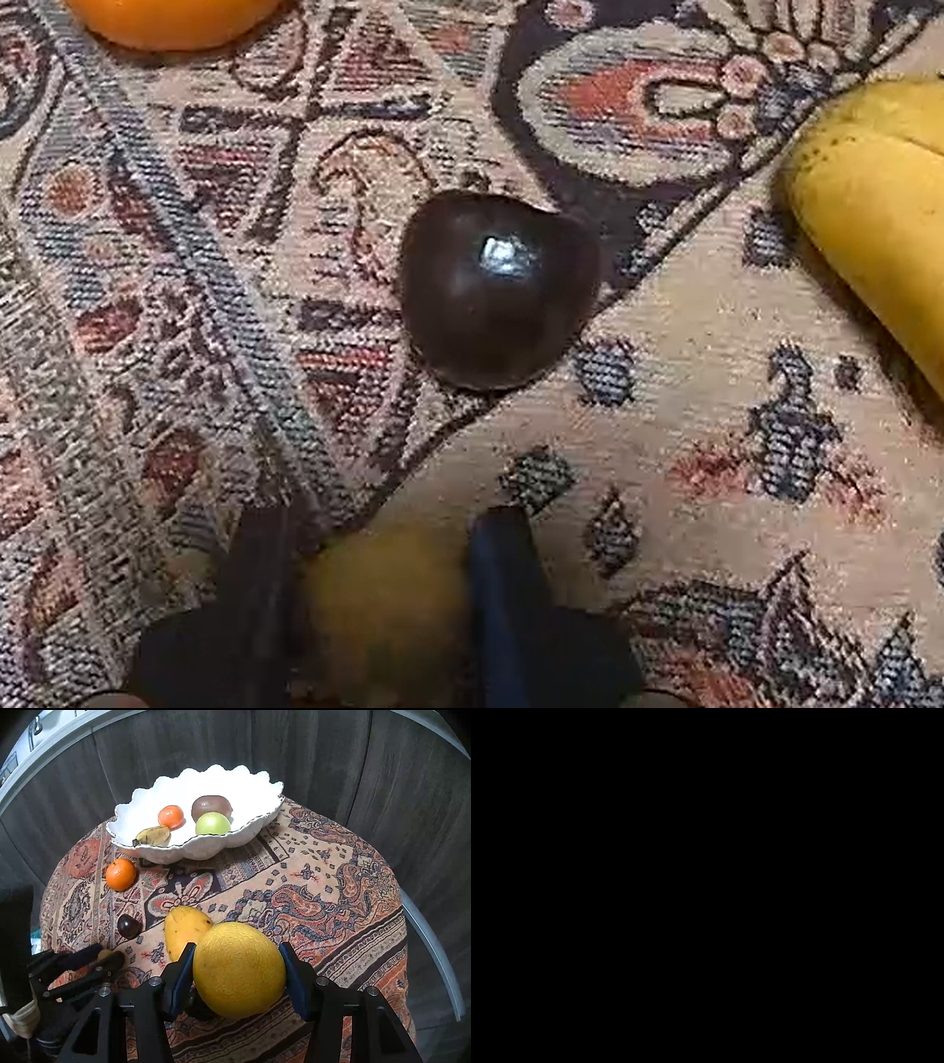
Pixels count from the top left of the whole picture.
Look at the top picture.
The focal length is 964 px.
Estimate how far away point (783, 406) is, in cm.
13.4
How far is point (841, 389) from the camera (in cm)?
13.4
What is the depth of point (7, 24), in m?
0.173
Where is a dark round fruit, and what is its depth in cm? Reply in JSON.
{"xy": [497, 287], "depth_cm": 12.4}
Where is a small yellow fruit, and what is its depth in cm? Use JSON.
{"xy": [382, 602], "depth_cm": 10.8}
